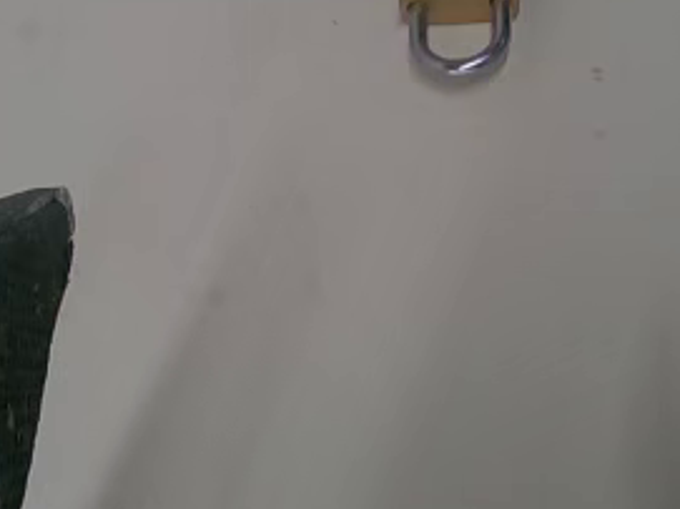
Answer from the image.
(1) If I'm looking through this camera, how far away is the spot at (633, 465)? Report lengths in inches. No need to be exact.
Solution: 5 inches
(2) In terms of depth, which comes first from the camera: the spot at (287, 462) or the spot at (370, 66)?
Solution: The spot at (287, 462)
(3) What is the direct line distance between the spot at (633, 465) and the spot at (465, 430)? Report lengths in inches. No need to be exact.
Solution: 1 inch
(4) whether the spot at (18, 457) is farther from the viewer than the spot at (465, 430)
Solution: No
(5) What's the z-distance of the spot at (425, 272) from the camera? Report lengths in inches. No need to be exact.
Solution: 7 inches
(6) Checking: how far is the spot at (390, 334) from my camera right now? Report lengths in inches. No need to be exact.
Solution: 6 inches
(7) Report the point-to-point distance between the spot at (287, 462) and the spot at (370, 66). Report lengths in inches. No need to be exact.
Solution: 3 inches
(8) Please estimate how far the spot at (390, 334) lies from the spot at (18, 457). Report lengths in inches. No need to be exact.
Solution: 3 inches
